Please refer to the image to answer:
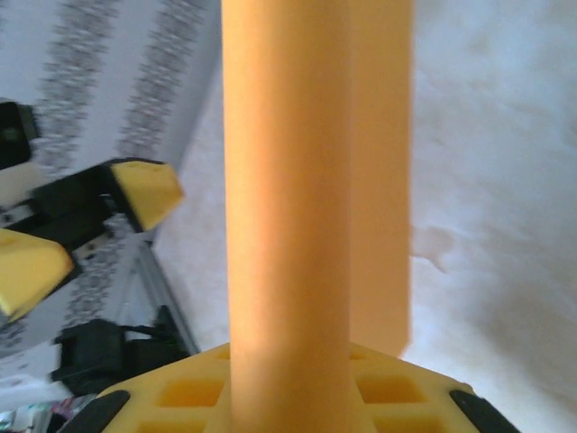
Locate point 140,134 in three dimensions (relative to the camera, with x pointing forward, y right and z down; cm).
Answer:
(67.6, -28.5, -16.4)

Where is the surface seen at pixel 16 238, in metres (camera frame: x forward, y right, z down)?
(0.179, -0.139, 0.009)

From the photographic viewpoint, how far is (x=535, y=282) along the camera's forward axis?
19.8 centimetres

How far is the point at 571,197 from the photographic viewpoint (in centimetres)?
19.3

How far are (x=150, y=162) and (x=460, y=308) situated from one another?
9.97 inches

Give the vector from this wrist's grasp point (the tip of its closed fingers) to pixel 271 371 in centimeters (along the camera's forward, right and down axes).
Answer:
(-4.7, -0.3, -1.5)

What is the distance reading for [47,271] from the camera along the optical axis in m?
0.174

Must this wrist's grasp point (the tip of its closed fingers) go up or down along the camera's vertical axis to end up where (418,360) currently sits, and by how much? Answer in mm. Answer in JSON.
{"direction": "down", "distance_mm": 61}

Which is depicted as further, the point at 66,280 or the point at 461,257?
the point at 461,257

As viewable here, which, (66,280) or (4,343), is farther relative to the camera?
(4,343)

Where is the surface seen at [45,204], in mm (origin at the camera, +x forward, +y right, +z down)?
(247, -171, -11)

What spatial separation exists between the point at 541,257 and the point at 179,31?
670 millimetres

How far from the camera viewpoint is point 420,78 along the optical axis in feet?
0.941

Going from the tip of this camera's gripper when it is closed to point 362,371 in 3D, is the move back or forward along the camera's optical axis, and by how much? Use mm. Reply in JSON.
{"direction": "back", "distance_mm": 22}

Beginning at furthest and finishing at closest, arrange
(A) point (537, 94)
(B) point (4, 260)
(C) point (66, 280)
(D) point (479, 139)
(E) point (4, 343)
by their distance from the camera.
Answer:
(E) point (4, 343) > (D) point (479, 139) > (A) point (537, 94) > (C) point (66, 280) > (B) point (4, 260)

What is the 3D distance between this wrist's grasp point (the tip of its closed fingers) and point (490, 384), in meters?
0.174

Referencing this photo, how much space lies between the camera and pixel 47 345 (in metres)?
0.430

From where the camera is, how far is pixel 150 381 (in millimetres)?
68

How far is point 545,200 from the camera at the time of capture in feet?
0.665

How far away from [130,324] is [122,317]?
64 millimetres

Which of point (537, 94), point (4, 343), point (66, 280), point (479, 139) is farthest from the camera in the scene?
point (4, 343)

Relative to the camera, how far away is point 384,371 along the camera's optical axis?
0.233 ft

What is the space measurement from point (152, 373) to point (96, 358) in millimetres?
434

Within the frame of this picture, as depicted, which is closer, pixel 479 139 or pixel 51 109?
pixel 479 139

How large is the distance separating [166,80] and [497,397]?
2.246ft

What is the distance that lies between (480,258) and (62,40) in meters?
0.670

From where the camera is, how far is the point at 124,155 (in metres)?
0.677
